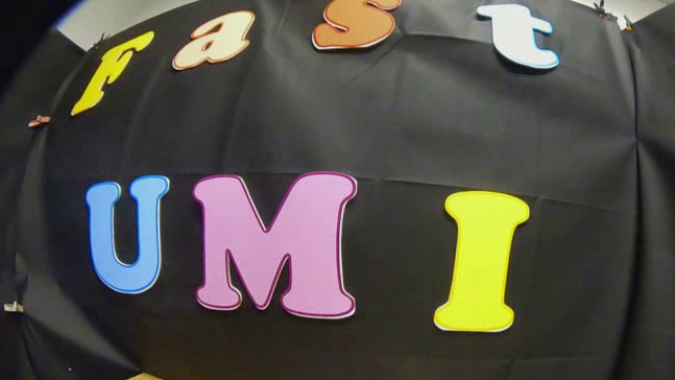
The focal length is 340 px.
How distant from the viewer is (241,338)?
0.671m

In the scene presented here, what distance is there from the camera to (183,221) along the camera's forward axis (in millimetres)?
730

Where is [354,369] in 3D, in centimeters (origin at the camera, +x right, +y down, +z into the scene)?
(1.3, 41.5, 60.7)

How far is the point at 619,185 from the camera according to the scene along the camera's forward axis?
56.0cm

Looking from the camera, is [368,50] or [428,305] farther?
[368,50]

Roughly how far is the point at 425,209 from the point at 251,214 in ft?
1.163

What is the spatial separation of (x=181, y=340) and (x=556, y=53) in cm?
122.7

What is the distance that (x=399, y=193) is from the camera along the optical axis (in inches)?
25.23

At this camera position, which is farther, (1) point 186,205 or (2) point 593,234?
(1) point 186,205

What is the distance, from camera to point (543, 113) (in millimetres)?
623

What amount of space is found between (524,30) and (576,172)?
445mm

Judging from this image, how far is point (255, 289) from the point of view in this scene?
26.33 inches

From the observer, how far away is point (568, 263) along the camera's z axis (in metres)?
0.548

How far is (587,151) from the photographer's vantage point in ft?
1.926

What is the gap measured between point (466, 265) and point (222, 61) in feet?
2.738

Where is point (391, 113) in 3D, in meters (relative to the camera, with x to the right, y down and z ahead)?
(0.102, -0.183, 0.680)

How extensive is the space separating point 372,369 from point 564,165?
64.6cm

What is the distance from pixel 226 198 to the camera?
2.333ft

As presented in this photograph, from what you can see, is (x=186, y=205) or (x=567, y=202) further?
(x=186, y=205)

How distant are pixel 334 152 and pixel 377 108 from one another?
5.41 inches

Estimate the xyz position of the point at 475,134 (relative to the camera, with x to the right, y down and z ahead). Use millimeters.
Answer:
(269, -139, 639)
